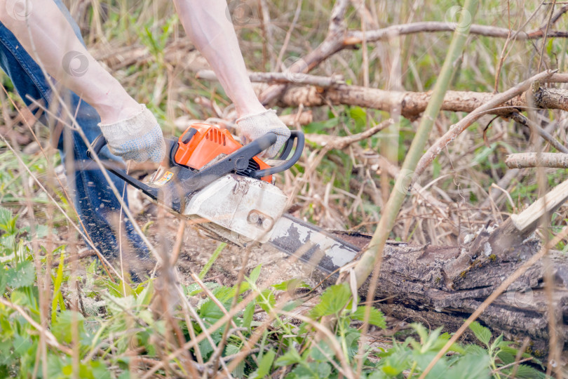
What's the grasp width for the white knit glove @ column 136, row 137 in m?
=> I'd estimate 0.113 m.
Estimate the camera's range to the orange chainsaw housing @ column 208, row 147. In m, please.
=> Somewhere near 1.113 m.
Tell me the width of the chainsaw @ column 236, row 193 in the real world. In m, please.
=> 0.248 m wide.
